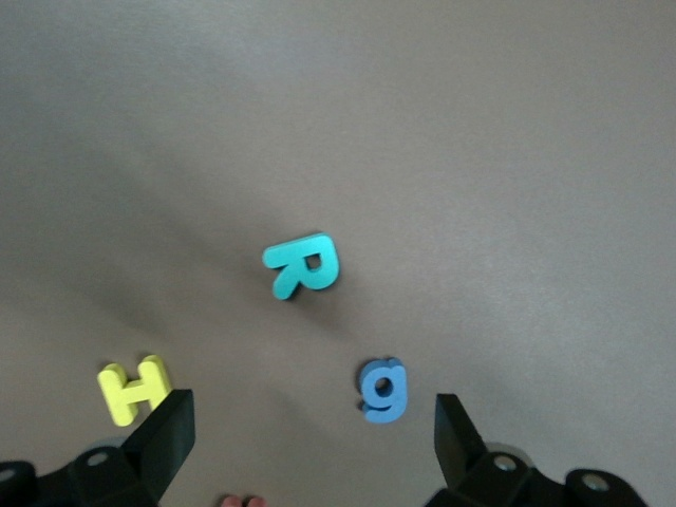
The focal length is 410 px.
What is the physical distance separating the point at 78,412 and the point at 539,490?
0.719 ft

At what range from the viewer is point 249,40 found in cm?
18.2

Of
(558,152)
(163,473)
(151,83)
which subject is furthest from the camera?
(558,152)

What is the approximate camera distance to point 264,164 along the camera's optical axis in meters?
0.194

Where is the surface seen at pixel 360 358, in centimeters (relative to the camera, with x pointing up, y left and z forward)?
(-5.4, -1.0, 21.9)

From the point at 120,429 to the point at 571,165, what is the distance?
0.272 meters

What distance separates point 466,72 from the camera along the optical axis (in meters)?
0.192

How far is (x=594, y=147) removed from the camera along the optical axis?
204mm

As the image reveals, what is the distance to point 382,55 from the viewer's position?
0.617ft

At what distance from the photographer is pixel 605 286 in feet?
0.723

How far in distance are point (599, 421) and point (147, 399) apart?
0.256m

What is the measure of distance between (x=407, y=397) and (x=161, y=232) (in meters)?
0.151

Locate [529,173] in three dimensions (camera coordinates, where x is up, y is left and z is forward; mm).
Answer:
(42, -95, 204)

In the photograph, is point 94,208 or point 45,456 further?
point 45,456

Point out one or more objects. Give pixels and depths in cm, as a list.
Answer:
- blue lowercase letter [382, 390]: 22.1 cm

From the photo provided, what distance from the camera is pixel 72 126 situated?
0.603 ft

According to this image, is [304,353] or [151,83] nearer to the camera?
[151,83]

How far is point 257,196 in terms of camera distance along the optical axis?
0.197m
